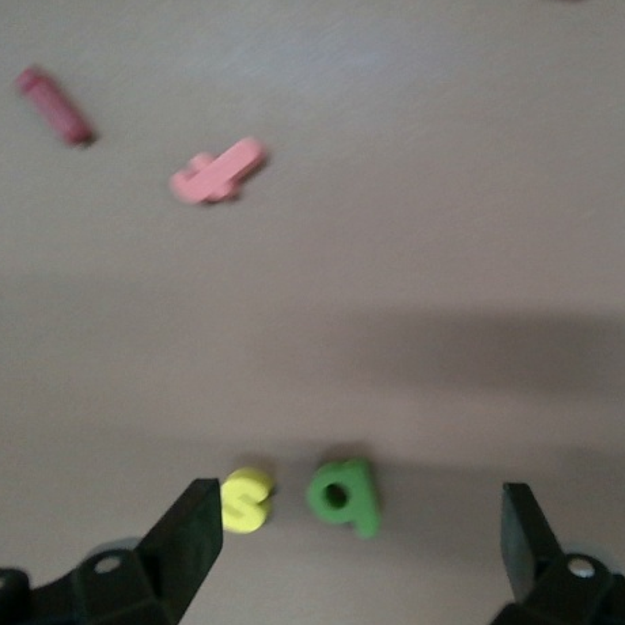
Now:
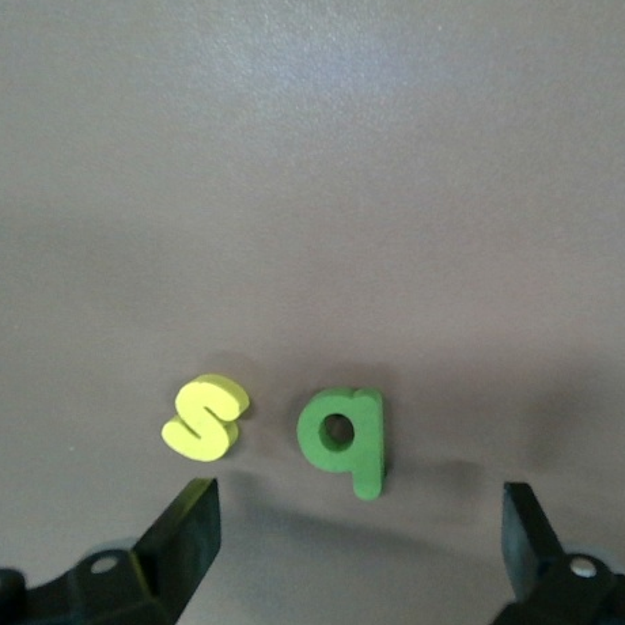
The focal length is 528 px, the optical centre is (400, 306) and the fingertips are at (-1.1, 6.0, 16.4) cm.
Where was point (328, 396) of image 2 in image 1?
[325, 472]
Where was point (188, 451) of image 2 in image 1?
[235, 526]
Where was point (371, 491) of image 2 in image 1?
[369, 531]
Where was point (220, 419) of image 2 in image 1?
[254, 501]
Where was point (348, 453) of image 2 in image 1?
[348, 508]
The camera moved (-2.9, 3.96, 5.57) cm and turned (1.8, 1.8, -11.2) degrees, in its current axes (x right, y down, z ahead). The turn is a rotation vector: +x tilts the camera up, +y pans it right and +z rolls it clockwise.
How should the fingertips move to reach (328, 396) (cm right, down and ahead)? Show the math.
Same point in image 1: (325, 472)
Lens distortion: small
Without the rotation = (325, 472) rotated by (-1.8, -1.8, 11.2) degrees = (274, 472)
Shift in y = 472 − 396 = 76 px
Pixels from centre = 472 − 306 = 166 px
Depth = (focal length × move down − pixels from centre × move ahead) / shift = (528 × 3.96 − 166 × 5.57) / 76 = (2090.88 − 924.62) / 76 = 1166.26 / 76 = 15.3 cm
Right of the camera = (x − centre x) × depth / focal length = (328 − 400) × 15.3 / 528 = -2.1 cm
Down from the camera = (y − centre y) × depth / focal length = (396 − 306) × 15.3 / 528 = 2.6 cm
From the fingertips = (right, down, depth) − fingertips = (-2.1, 2.6, 15.3) − (-1.1, 6.0, 16.4) = (-1.0, -3.4, -1.1) cm
Between the fingers? no
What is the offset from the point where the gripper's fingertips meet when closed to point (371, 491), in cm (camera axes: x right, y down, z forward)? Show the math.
Same point in image 1: (369, 531)
Lens distortion: small
Without the rotation = (369, 531) rotated by (-1.8, -1.8, 11.2) degrees = (306, 539)
Shift in x = 306 − 371 = -65 px
Pixels from centre = 306 − 400 = -94 px
Depth = (focal length × move right − pixels from centre × move ahead) / shift = (528 × (-2.9) − (-94) × 5.57) / (-65) = (-1531.2 − (-523.58)) / (-65) = -1007.62 / (-65) = 15.5 cm
Right of the camera = (x − centre x) × depth / focal length = (371 − 400) × 15.5 / 528 = -0.9 cm
Down from the camera = (y − centre y) × depth / focal length = (491 − 306) × 15.5 / 528 = 5.4 cm
From the fingertips = (right, down, depth) − fingertips = (-0.9, 5.4, 15.5) − (-1.1, 6.0, 16.4) = (0.2, -0.6, -0.9) cm
Between the fingers? yes
